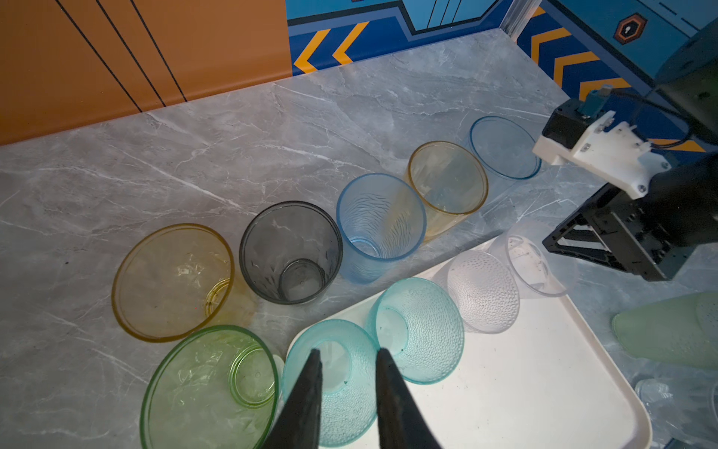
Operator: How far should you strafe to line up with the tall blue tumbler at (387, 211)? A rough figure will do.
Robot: right 0.04 m
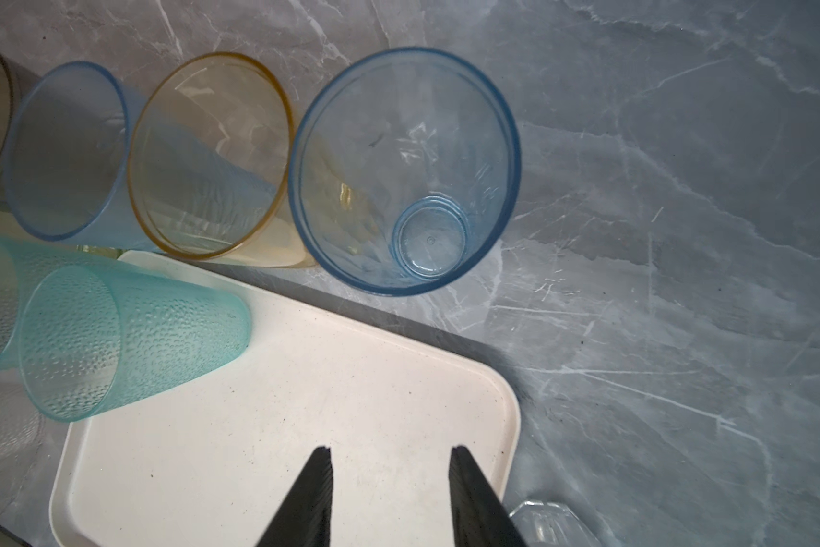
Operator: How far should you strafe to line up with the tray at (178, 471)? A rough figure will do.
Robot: left 0.19 m
